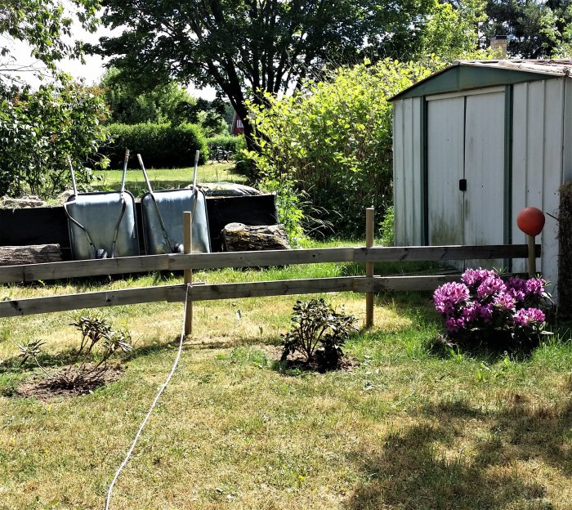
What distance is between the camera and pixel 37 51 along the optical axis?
15.3 metres

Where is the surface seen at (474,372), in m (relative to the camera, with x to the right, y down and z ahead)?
(1.54, 0.96, 5.96)

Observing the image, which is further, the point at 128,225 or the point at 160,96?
the point at 160,96

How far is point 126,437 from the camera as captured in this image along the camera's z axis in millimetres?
4859

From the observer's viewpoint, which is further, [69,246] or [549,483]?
[69,246]

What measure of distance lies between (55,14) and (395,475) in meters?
14.2

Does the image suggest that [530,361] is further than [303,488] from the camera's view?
Yes

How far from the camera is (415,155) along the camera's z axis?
1057 cm

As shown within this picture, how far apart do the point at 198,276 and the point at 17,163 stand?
4.93 m

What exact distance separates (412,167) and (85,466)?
7.40 metres

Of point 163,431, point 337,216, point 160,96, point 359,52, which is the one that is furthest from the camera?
point 160,96

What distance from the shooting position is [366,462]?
447cm

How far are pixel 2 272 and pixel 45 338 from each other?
3.75 ft

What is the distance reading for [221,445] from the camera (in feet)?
15.5

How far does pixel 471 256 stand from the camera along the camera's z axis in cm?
743

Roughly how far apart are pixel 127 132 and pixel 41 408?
34676 millimetres

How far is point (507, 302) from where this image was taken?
6.36m

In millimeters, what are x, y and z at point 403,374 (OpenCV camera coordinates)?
(960, 981, 5984)

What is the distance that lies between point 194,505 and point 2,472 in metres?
1.29

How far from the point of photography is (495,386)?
5.64 meters

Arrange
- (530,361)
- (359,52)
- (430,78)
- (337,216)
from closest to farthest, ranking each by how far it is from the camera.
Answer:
(530,361), (430,78), (337,216), (359,52)

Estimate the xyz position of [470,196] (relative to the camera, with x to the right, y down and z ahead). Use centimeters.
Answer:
(230, -73, 913)

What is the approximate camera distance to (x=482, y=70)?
848cm
